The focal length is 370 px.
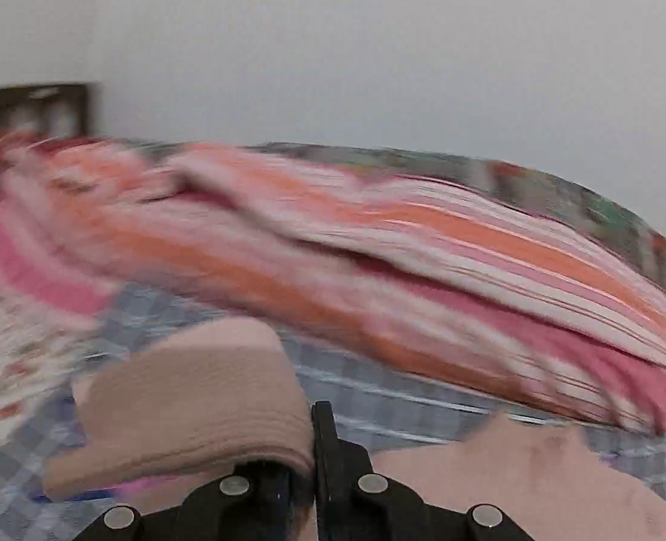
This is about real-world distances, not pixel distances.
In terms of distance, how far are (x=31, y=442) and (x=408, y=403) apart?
1.116ft

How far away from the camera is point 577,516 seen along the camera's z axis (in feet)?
0.766

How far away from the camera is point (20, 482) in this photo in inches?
6.53

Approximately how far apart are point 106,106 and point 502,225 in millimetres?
948

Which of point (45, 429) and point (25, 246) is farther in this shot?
point (25, 246)

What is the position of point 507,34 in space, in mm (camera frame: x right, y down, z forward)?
(296, -402, 477)

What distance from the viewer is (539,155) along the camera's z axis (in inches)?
19.57

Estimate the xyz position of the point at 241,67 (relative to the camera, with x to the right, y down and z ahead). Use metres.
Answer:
(-0.170, -0.411, 0.645)

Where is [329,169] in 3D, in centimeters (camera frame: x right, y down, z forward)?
(-0.3, -12.5, 44.9)

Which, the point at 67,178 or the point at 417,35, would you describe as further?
the point at 417,35

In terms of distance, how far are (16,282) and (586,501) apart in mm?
751

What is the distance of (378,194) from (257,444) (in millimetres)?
357

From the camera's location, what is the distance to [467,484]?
0.865 ft

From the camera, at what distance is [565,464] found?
0.282m

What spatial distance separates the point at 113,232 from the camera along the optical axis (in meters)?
0.415

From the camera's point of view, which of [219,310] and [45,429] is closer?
[45,429]

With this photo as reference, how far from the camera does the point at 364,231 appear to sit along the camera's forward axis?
13.98 inches

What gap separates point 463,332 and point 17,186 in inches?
25.62

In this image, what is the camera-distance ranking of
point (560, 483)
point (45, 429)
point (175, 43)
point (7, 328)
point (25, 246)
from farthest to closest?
point (175, 43) → point (25, 246) → point (7, 328) → point (560, 483) → point (45, 429)

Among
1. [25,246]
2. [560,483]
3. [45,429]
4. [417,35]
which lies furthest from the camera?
[417,35]

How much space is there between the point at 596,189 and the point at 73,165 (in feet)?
2.630

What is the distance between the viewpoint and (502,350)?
343 mm

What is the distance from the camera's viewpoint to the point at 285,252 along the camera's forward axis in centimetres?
38.2
